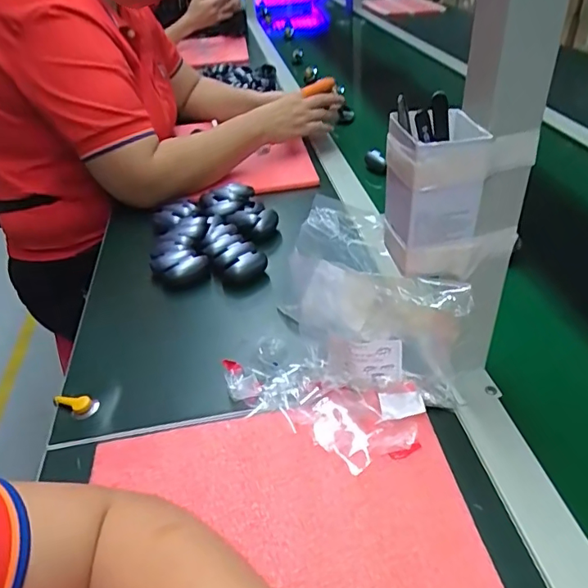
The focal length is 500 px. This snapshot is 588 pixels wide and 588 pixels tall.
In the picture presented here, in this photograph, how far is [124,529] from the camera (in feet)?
0.870

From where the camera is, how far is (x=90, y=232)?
0.801 meters

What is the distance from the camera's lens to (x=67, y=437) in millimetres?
434

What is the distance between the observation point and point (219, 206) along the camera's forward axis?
27.33 inches

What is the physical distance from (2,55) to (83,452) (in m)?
0.500

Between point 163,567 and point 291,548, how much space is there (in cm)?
12.1

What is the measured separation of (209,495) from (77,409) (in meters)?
0.162

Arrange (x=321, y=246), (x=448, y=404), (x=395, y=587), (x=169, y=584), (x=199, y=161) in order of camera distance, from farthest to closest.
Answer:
(x=199, y=161), (x=321, y=246), (x=448, y=404), (x=395, y=587), (x=169, y=584)

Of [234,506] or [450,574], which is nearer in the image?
[450,574]

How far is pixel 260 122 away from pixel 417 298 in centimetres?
53.3

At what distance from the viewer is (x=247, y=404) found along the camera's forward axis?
446 mm

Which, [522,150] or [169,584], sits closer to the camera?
[169,584]

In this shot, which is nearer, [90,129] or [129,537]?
[129,537]

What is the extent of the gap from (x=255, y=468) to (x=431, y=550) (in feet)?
0.455

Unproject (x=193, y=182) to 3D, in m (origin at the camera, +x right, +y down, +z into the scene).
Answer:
(-0.156, -0.174, 0.780)

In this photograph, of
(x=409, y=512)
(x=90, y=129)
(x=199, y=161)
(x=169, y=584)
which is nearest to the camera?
(x=169, y=584)

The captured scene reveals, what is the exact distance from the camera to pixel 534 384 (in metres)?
0.821

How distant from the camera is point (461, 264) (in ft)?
1.246

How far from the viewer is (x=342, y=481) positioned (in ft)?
1.231

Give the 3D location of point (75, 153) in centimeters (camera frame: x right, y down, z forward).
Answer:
(-30.6, -19.7, 70.3)

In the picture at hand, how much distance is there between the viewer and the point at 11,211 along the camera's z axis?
0.811 m

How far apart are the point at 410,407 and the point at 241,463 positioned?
14.3 cm

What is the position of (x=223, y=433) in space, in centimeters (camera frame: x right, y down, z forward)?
(-6.0, 11.7, 42.1)
